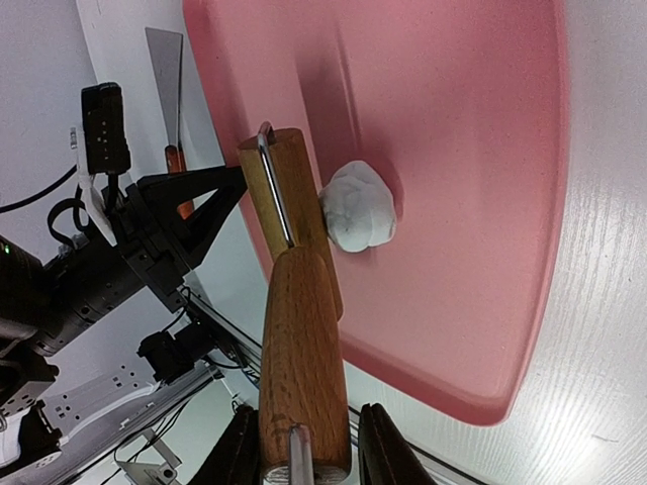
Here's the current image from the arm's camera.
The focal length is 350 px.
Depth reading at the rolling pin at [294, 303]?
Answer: 11.4 cm.
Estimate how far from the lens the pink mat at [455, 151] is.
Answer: 13.2 cm.
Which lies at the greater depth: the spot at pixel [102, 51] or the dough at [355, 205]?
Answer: The spot at pixel [102, 51].
